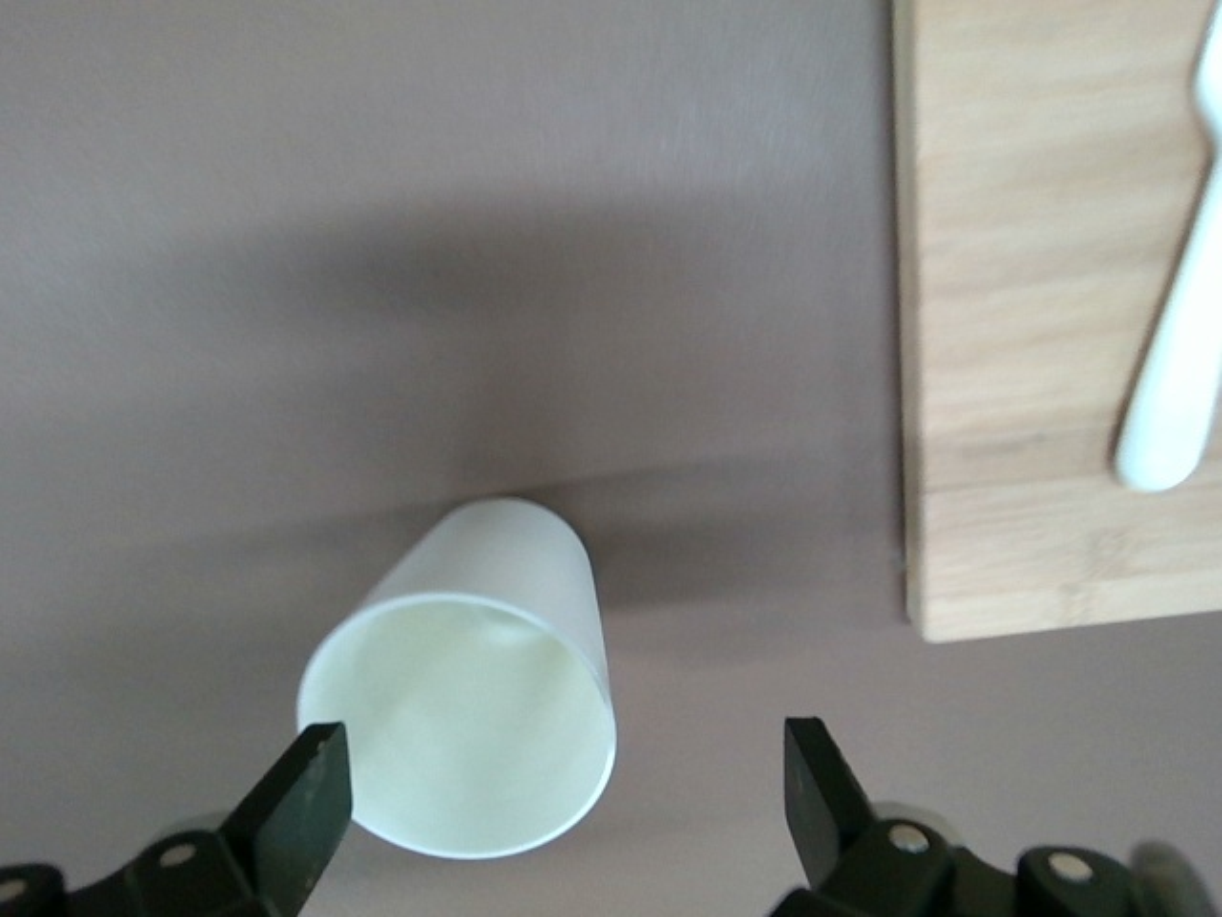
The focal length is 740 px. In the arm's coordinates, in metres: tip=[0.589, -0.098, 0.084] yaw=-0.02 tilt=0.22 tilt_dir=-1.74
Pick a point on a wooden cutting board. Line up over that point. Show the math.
Wooden cutting board: at (1054, 151)
Spot straight below the gripper: (588, 557)
Offset right in the picture ≈ 0.125 m
Offset up in the picture ≈ 0.123 m
Picture right, in the arm's axes = (cos(yaw), sin(yaw)) = (cos(-0.02), sin(-0.02)) = (1.000, -0.020)
Picture up, in the arm's axes = (-sin(yaw), cos(yaw)) = (0.020, 1.000)
Move = offset right · picture right + offset up · picture up = 0.125 · (1.000, -0.020) + 0.123 · (0.020, 1.000) = (0.127, 0.120) m
New position = tip + move = (0.589, -0.098) + (0.127, 0.120) = (0.716, 0.022) m
Length of the move = √(0.127² + 0.120²) = 0.175 m
Already lined up (within 0.02 m)? 0.175 ≥ 0.02, so no
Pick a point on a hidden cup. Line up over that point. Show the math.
Hidden cup: at (464, 677)
Spot straight below the gripper: (588, 557)
Offset right in the picture ≈ -0.036 m
Offset up in the picture ≈ -0.026 m
Picture right, in the arm's axes = (cos(yaw), sin(yaw)) = (cos(-0.02), sin(-0.02)) = (1.000, -0.020)
Picture up, in the arm's axes = (-sin(yaw), cos(yaw)) = (0.020, 1.000)
Move = offset right · picture right + offset up · picture up = -0.036 · (1.000, -0.020) + (-0.026) · (0.020, 1.000) = (-0.037, -0.025) m
New position = tip + move = (0.589, -0.098) + (-0.037, -0.025) = (0.552, -0.123) m
Length of the move = √((-0.037)² + (-0.025)²) = 0.045 m
Already lined up (within 0.02 m)? 0.045 ≥ 0.02, so no
